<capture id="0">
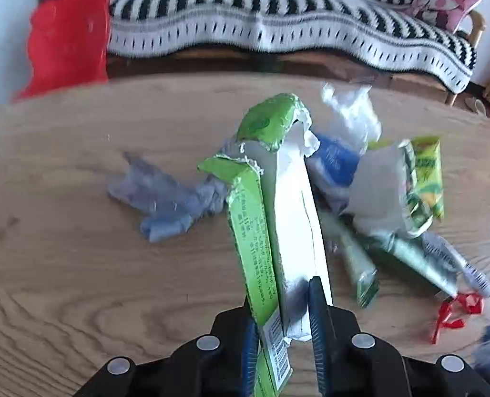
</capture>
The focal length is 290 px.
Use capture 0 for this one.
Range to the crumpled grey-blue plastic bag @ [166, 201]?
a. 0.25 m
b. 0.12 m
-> a. 0.25 m
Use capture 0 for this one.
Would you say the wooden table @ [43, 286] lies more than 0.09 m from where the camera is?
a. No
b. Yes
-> b. Yes
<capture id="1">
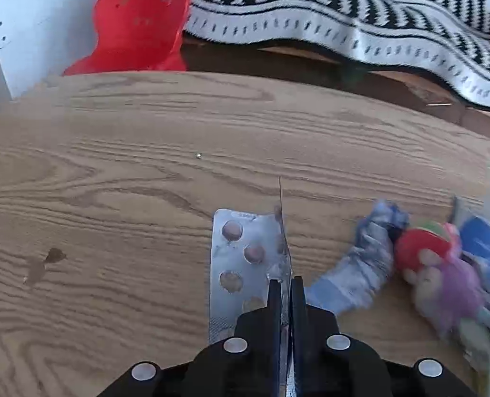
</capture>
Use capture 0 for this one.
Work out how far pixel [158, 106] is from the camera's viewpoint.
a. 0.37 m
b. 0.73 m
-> a. 0.37 m
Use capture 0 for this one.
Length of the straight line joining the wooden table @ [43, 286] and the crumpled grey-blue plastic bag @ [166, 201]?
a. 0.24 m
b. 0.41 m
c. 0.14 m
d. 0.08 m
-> c. 0.14 m
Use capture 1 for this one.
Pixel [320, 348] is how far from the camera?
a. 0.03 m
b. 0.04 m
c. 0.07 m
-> c. 0.07 m
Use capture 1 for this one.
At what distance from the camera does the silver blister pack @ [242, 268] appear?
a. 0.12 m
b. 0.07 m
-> a. 0.12 m
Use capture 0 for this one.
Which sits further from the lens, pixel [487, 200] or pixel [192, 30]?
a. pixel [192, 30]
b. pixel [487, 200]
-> a. pixel [192, 30]
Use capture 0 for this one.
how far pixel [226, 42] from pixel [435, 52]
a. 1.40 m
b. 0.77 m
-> b. 0.77 m
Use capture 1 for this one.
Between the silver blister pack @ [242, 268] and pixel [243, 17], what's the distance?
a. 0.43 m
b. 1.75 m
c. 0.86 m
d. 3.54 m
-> c. 0.86 m
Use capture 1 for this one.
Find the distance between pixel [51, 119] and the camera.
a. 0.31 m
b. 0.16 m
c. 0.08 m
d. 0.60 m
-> a. 0.31 m
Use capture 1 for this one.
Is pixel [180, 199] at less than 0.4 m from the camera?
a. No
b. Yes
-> b. Yes
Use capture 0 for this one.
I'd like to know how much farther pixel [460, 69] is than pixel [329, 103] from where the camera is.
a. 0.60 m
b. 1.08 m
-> a. 0.60 m
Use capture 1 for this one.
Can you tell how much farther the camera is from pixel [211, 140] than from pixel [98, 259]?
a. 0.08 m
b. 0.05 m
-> a. 0.08 m
